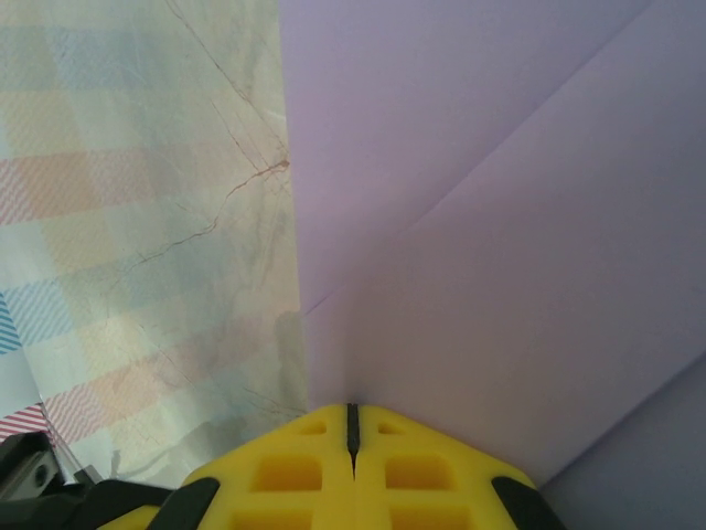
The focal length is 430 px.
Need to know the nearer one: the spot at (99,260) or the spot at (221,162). the spot at (221,162)
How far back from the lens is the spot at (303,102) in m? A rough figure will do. approximately 0.08 metres
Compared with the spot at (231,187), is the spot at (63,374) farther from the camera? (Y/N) Y
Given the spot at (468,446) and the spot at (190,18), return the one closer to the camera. the spot at (468,446)
